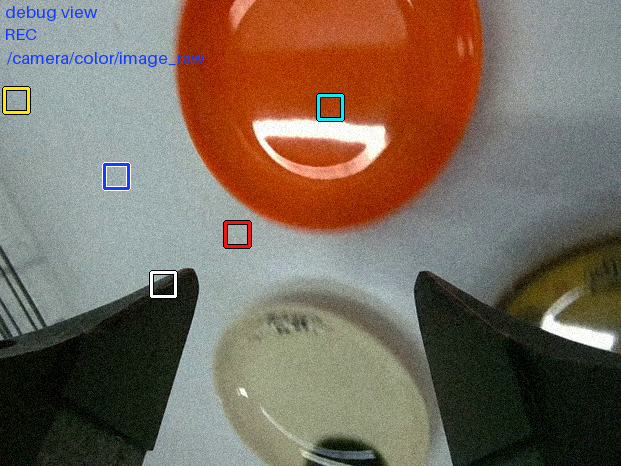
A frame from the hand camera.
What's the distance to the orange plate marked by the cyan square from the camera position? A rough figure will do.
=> 19 centimeters.
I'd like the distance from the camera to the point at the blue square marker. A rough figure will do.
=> 27 centimeters.
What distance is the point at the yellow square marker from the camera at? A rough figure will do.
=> 28 centimeters.
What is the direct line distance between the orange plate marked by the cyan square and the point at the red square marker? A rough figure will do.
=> 10 centimeters.
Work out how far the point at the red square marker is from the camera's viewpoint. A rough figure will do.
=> 25 centimeters.
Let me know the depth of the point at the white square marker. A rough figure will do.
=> 12 centimeters.
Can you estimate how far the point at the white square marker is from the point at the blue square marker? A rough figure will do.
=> 18 centimeters.
